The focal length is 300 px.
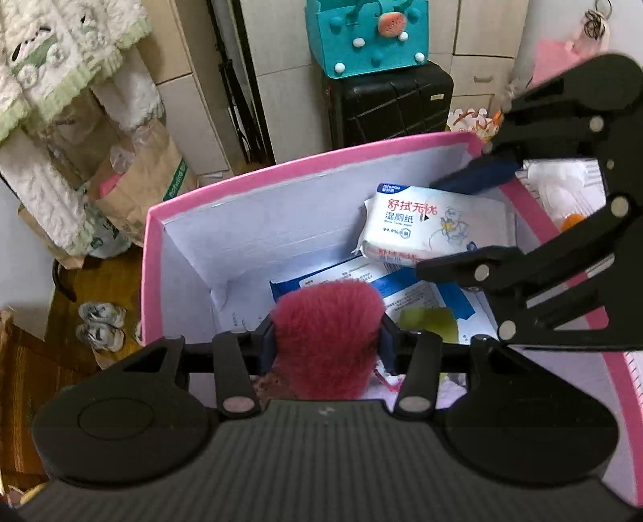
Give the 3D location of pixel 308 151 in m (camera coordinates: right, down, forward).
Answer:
(-0.058, -0.349, 1.050)

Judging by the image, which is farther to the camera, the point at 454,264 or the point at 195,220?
the point at 195,220

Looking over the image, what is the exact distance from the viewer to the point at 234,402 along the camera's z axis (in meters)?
0.062

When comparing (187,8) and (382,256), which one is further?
(187,8)

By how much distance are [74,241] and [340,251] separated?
647 mm

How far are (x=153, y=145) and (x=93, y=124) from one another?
0.329 m

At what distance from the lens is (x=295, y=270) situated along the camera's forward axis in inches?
8.77

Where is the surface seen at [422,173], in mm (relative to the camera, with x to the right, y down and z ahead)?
(64, -49, 185)

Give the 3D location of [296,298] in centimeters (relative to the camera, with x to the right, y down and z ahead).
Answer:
(-1.3, 2.4, 13.8)

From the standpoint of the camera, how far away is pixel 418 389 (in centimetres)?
6.7

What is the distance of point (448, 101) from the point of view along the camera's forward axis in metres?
0.742

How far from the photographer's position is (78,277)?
1.014 meters

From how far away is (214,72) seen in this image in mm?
891

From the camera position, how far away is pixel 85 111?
2.221 ft

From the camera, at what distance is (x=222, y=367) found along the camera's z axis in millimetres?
80

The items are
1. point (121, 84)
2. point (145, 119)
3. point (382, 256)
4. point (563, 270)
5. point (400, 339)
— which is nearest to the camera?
point (563, 270)

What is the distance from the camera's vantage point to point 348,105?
2.259 feet

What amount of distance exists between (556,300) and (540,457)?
0.055 m

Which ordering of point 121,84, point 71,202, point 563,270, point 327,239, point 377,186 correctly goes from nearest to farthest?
point 563,270 → point 377,186 → point 327,239 → point 71,202 → point 121,84

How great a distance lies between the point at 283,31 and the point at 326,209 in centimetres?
74.8

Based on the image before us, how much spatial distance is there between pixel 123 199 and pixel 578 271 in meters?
0.872

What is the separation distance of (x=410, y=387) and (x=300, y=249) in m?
0.155
